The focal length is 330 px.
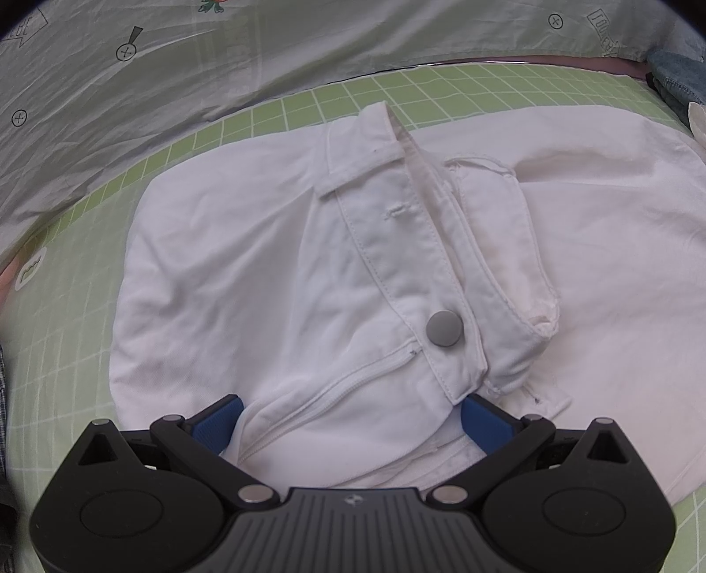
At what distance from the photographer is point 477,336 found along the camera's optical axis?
4.88 inches

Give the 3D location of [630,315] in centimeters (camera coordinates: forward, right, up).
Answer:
(14.1, 15.7, 0.4)

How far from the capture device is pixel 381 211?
14.1 centimetres

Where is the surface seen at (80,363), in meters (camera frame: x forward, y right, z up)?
(0.195, -0.222, -0.033)

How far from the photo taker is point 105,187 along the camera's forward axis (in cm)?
31.6

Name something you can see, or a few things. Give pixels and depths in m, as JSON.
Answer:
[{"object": "waistband", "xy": [410, 273], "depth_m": 0.139}]

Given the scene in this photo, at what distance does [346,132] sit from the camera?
0.496 ft

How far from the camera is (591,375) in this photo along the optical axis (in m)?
0.134

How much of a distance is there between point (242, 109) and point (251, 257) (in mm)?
313

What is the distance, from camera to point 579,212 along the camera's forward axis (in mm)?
165

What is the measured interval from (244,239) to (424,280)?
81mm

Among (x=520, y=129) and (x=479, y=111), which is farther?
(x=479, y=111)

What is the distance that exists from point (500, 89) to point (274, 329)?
0.360m

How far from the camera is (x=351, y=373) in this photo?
13.0 cm

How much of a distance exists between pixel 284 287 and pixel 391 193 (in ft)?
0.209

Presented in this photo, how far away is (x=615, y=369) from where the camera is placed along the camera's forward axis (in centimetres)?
13.3

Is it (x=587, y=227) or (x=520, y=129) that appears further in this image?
(x=520, y=129)
